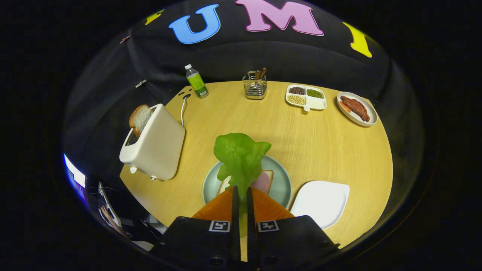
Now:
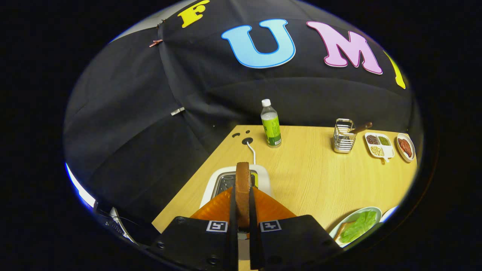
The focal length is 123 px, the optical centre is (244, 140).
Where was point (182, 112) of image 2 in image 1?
[144, 84]
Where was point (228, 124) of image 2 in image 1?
[181, 87]
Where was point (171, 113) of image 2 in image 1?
[136, 86]
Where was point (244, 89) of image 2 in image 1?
[185, 58]
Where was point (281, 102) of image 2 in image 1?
[211, 65]
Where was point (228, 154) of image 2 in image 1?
[171, 109]
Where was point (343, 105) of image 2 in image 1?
[269, 61]
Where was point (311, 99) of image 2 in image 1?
[237, 58]
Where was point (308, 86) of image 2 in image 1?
[232, 48]
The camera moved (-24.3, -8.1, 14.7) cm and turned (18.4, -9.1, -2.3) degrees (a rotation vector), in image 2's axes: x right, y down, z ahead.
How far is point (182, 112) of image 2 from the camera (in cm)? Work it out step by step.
In image 1: (144, 84)
Lens distortion: too large to triangulate
Depth ≈ 79.0 cm
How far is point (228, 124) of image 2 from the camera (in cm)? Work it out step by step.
In image 1: (181, 87)
Lens distortion: too large to triangulate
Depth ≈ 83.6 cm
